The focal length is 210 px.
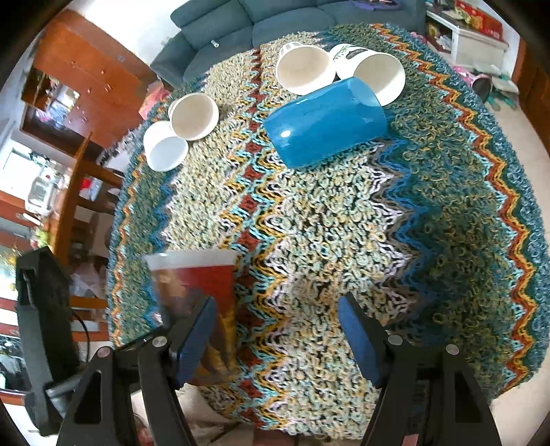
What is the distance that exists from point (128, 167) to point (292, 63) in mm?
399

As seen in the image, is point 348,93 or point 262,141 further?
point 262,141

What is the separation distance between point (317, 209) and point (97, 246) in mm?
1371

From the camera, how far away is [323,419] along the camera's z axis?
13.7 cm

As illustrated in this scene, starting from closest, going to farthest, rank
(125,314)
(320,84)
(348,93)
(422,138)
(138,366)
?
(138,366) → (348,93) → (422,138) → (320,84) → (125,314)

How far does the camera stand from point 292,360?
6.39 inches

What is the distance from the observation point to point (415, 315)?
13.5cm

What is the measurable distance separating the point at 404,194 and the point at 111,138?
3.232 meters

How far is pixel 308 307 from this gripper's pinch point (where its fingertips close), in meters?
0.049

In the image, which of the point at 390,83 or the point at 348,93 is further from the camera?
the point at 390,83

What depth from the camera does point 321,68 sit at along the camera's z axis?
190 mm

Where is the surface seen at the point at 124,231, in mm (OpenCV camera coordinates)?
(-274, -21, 307)

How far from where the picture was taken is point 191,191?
25.2cm

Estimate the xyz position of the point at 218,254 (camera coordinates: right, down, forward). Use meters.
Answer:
(-0.042, 0.008, 0.144)

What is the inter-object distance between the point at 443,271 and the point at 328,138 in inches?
5.63

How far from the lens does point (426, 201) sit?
0.490 ft

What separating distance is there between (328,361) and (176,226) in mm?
230

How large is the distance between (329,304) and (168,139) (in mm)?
288

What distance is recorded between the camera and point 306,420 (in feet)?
0.463

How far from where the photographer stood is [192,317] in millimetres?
91

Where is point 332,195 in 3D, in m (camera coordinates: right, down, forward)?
(0.049, -0.042, 0.183)

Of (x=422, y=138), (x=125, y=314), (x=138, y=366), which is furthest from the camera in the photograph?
(x=125, y=314)

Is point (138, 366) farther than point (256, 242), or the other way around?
point (256, 242)

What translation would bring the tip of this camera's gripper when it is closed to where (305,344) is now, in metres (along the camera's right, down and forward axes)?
(0.021, 0.049, 0.034)

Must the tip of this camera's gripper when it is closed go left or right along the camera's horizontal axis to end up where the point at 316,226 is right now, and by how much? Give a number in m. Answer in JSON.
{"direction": "right", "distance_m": 0.032}

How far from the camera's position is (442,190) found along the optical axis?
0.145m

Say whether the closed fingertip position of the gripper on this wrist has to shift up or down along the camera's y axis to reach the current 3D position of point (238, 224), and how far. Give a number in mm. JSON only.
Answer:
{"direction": "up", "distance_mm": 54}
